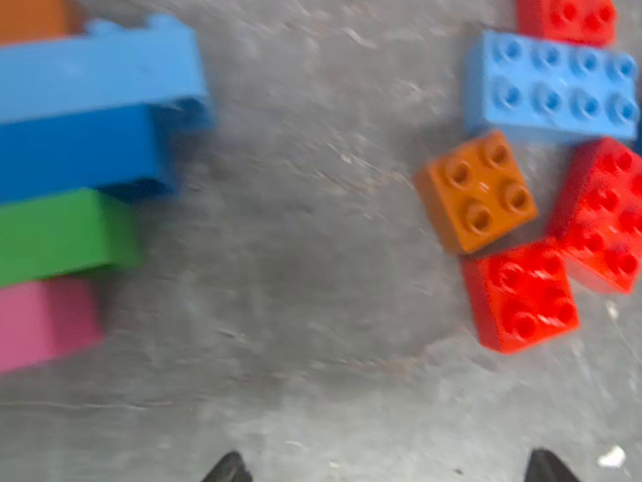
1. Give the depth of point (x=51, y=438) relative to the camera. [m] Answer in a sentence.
Point (x=51, y=438) sits 0.154 m from the camera.
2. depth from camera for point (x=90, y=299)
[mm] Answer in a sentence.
The camera is separated from point (x=90, y=299) by 154 mm.
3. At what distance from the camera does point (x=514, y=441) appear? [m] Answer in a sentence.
The camera sees point (x=514, y=441) at a depth of 0.166 m.
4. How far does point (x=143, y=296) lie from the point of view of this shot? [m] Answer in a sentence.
Along the camera's viewing axis, point (x=143, y=296) is 0.158 m out.
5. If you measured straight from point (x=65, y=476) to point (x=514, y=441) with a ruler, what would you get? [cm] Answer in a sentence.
Point (x=514, y=441) lies at a distance from point (x=65, y=476) of about 15.0 cm.
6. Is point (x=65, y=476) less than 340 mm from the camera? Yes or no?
yes
